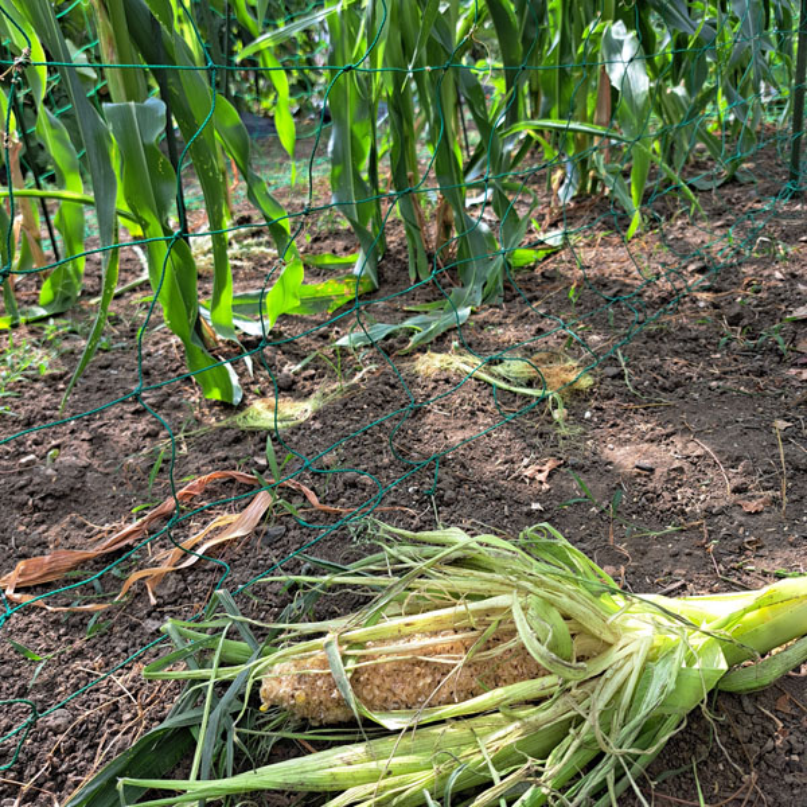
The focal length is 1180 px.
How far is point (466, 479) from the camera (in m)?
0.82
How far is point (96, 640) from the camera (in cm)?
70.2
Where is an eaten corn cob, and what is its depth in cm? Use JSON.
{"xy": [401, 674], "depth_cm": 62.3}
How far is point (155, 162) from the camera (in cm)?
77.4
